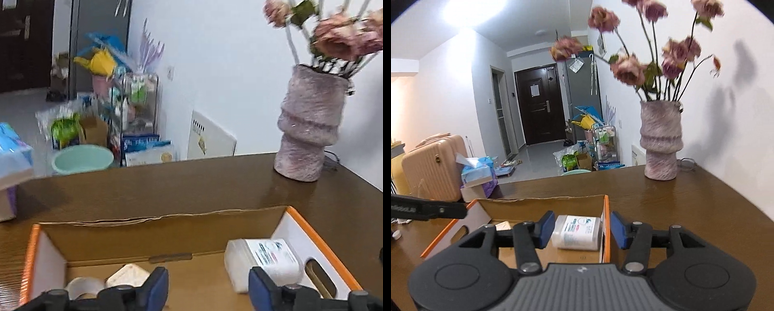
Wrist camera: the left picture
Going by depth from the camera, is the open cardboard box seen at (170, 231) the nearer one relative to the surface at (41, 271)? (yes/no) No
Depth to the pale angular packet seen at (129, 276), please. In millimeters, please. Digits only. 305
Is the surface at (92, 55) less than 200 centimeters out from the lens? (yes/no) No
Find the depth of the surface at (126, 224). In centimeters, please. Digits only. 34.6
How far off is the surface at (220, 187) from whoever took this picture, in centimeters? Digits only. 57.3
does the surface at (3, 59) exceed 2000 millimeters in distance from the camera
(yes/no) Yes
